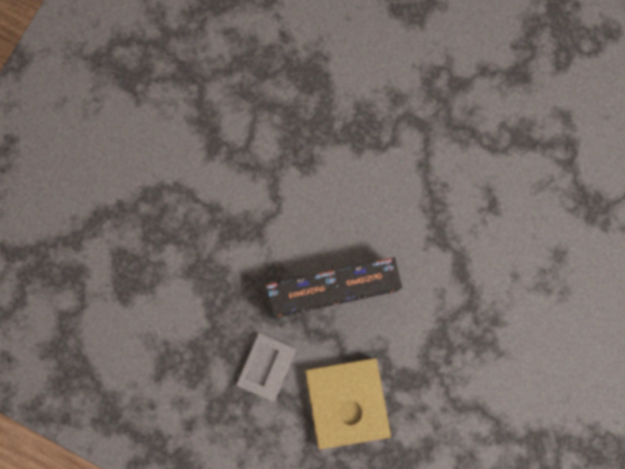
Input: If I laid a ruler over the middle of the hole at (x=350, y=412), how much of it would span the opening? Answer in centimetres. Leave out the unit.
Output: 2.9
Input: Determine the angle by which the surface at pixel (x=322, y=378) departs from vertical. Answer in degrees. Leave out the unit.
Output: 90
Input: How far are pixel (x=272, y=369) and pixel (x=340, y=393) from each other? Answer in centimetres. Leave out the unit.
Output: 8.8
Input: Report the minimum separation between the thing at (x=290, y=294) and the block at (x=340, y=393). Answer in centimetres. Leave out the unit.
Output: 7.1
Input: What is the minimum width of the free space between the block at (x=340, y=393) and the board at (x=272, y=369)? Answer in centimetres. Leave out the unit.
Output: 2.0
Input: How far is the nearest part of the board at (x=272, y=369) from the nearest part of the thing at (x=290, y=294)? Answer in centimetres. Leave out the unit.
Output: 2.4
